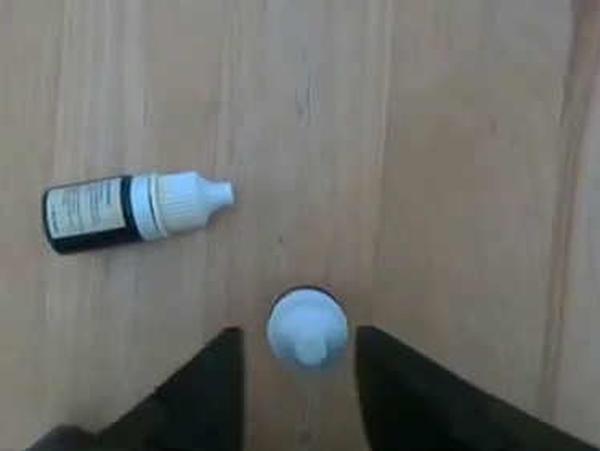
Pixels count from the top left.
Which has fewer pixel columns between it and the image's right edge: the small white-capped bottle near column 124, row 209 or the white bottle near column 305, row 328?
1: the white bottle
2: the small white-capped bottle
1
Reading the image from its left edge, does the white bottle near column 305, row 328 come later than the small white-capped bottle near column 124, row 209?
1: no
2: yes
2
